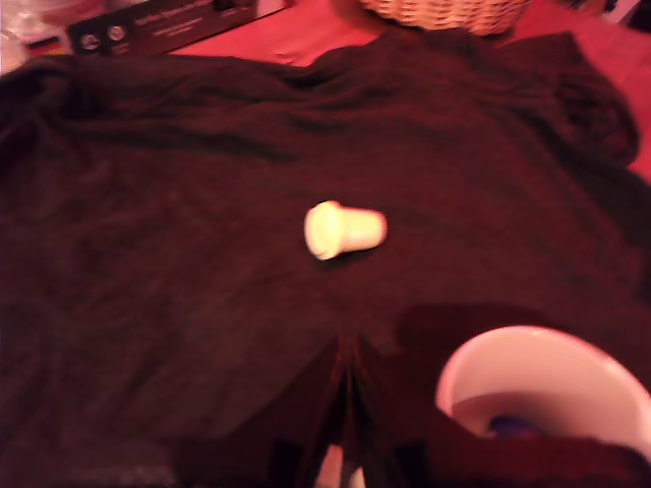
> Compute the norm of the vector from the dark cloth table near (153,254) to the single capsule near (344,229). (in centimetres)
12.2 centimetres
> Ranking the single capsule near (344,229) and the mug near (545,391) by distance from the camera, which comes out farther?
the single capsule
> Find the distance between the dark cloth table near (153,254) and the camera. (in centimetres)
29.2 centimetres
> Given the flat dark box near (163,25) and the spot at (304,260), return the one farther from the camera.
the flat dark box near (163,25)
> Give me the depth of the spot at (561,219). (in centimetres)
33.1 centimetres
> The spot at (193,220) closer than 60 centimetres to the lens? (Y/N)
Y
> Determine whether the spot at (183,342) is located at a distance greater than 12 centimetres from the camera. (Y/N)
Y
